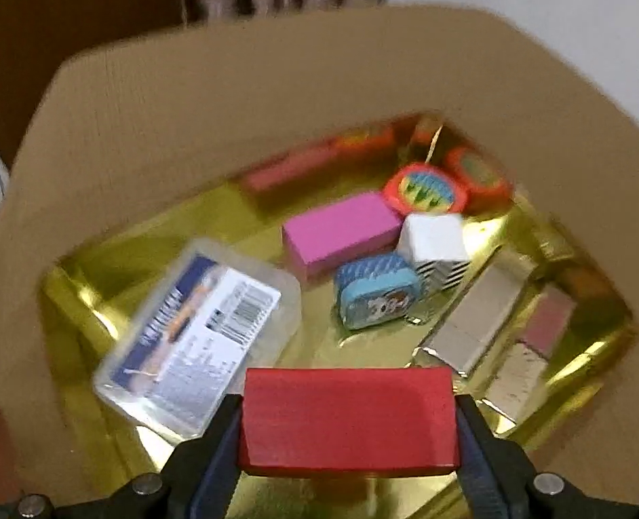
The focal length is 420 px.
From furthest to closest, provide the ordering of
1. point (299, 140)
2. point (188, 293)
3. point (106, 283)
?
1. point (299, 140)
2. point (106, 283)
3. point (188, 293)

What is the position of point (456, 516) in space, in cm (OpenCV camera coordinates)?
(5.7, 11.0, 14.4)

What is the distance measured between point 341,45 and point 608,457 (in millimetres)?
418

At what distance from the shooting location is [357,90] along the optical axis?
331 millimetres

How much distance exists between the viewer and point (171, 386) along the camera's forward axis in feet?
0.464

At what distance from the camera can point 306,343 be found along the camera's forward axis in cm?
19.5

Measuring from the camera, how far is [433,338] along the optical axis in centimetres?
17.4

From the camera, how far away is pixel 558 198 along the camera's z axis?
0.259 metres

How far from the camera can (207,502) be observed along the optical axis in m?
0.073

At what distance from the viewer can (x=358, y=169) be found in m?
0.241

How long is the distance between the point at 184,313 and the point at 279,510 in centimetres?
9.1

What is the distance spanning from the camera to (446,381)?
0.334ft

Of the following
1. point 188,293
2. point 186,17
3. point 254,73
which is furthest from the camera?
point 186,17

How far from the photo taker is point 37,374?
183 millimetres

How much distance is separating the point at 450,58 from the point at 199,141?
27.2 cm

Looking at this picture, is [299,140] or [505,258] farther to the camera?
[299,140]

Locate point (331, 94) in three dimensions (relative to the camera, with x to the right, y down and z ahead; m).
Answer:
(0.008, -0.138, 0.326)

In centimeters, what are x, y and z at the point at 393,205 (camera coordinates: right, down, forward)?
(3.9, -2.9, 21.6)

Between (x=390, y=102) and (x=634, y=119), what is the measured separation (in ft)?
1.087

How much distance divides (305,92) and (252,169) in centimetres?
16.2

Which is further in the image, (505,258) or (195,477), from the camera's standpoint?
(505,258)

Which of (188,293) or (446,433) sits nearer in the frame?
(446,433)

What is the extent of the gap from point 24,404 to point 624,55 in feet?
2.151
